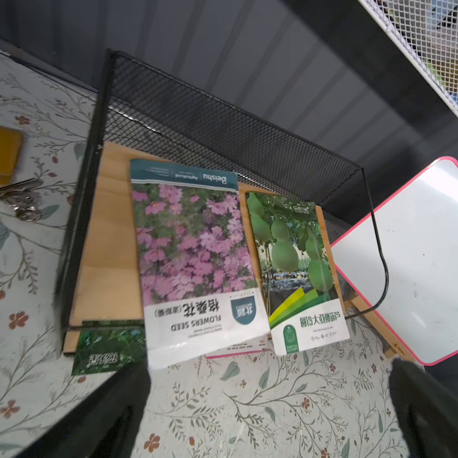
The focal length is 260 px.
<question>What is the distance that the fingertips are from the gourd seed bag @ (295, 262)? Round it. Write numbers in words.</question>
<answer>twenty-two centimetres</answer>
<question>Left or right of the gripper: the flower seed bag @ (192, 254)?</question>
<answer>left</answer>
<question>Would the hand remain short of the flower seed bag @ (192, 254) following a 7.4 centimetres forward move along its axis? Return a boolean.</question>
<answer>true</answer>
